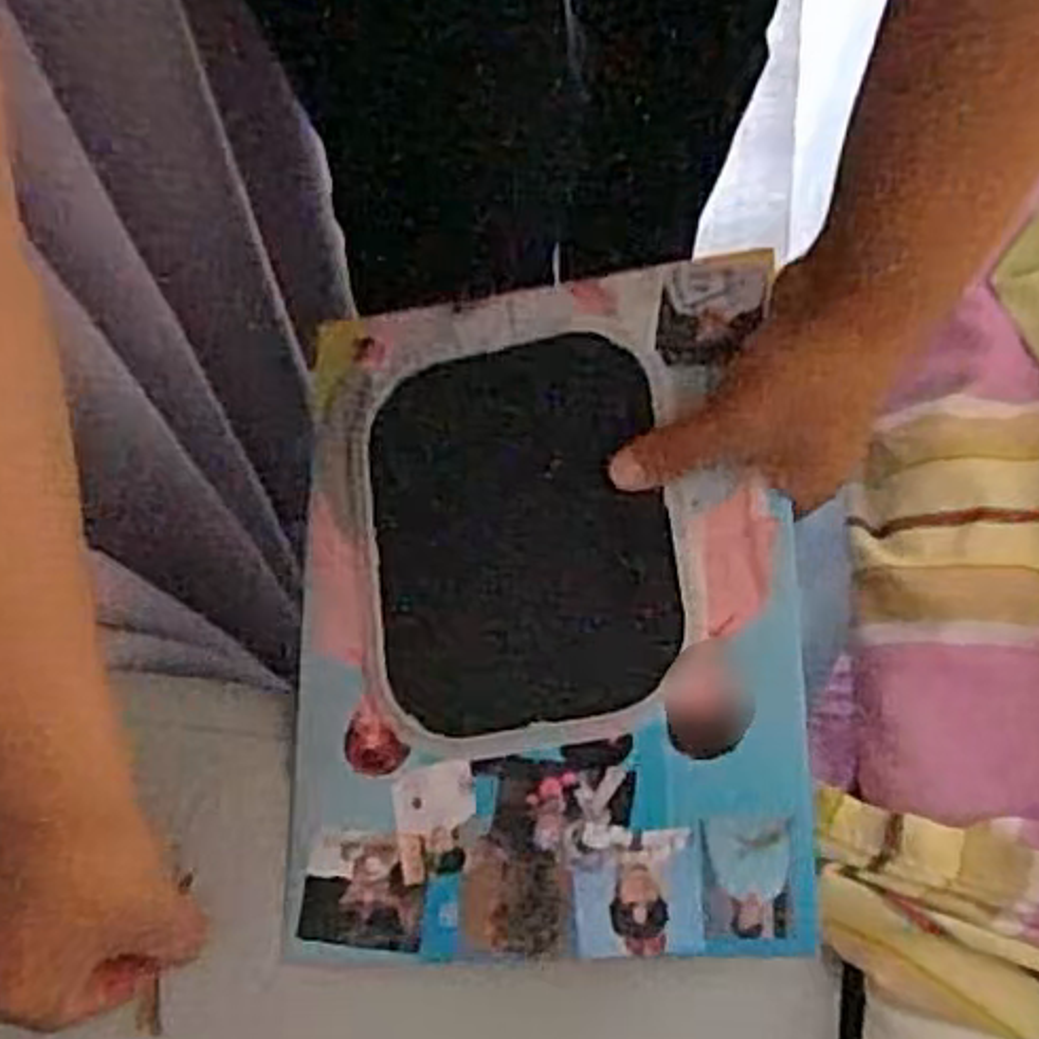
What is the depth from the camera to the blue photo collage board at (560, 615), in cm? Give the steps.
Edges: (551, 286), (551, 961)
Actual size parallel to the image plane ≈ 26.2 cm
Size in the image = 961 - 286 = 675 px
Focal length ≈ 1270 px
Distance from the camera = focal length * actual size / size in the image = 1270 * 26.2 / 675 = 49.3 cm
